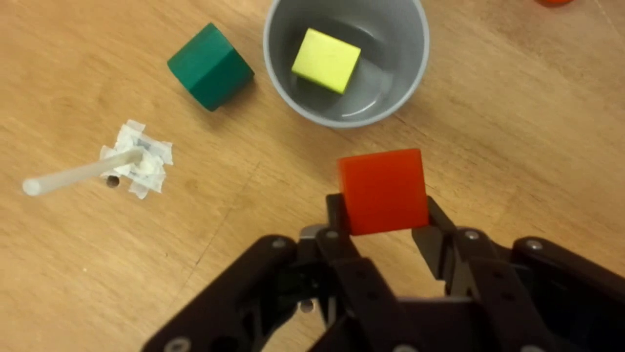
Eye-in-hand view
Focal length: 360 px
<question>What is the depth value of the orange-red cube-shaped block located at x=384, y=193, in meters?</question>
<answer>0.143</answer>
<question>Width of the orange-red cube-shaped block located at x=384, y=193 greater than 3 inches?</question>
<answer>no</answer>
